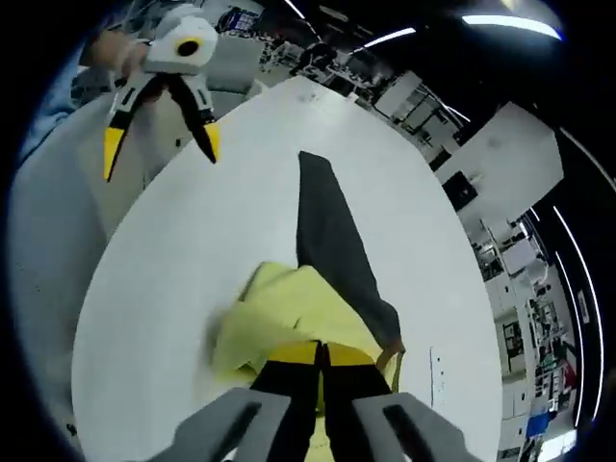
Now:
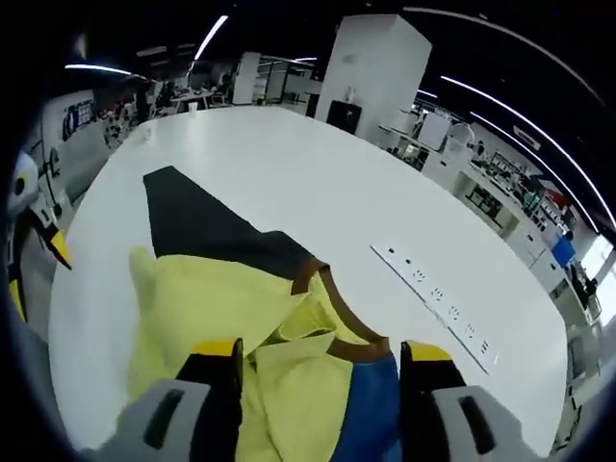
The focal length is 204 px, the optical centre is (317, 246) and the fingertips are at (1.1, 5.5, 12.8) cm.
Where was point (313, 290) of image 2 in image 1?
[389, 365]
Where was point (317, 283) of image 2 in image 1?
[393, 361]
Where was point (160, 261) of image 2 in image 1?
[303, 272]
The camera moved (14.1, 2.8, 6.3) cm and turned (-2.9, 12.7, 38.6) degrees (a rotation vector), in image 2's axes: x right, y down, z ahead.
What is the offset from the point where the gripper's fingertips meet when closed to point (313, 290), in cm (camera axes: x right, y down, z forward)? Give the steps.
Match in image 1: (389, 365)
Lens distortion: too large to triangulate
Estimated depth ≈ 22.4 cm
Right of the camera = (x - centre x) × depth / focal length = (313 - 317) × 22.4 / 204 = -0.4 cm
Down from the camera = (y - centre y) × depth / focal length = (290 - 246) × 22.4 / 204 = 4.8 cm
From the fingertips = (right, down, depth) - fingertips = (-0.4, 4.8, 22.4) - (1.1, 5.5, 12.8) = (-1.5, -0.7, 9.6) cm
Between the fingers? no
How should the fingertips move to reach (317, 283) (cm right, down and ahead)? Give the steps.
Match in image 1: (393, 361)
Lens distortion: too large to triangulate
Estimated depth ≈ 23.2 cm
Right of the camera = (x - centre x) × depth / focal length = (317 - 317) × 23.2 / 204 = 0.0 cm
Down from the camera = (y - centre y) × depth / focal length = (283 - 246) × 23.2 / 204 = 4.2 cm
From the fingertips = (right, down, depth) - fingertips = (0.0, 4.2, 23.2) - (1.1, 5.5, 12.8) = (-1.1, -1.3, 10.4) cm
Between the fingers? no
